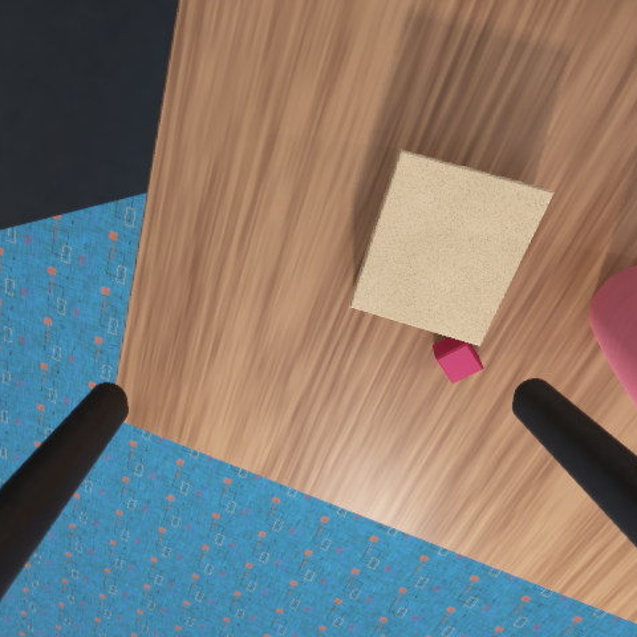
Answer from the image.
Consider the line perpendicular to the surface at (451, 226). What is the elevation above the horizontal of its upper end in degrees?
About 90°.

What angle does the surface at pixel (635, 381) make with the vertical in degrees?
About 4°.

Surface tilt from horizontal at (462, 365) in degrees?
About 0°.

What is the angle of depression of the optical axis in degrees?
About 67°.

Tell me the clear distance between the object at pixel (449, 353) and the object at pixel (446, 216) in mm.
About 5 mm.

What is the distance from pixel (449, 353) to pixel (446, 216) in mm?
About 85 mm.

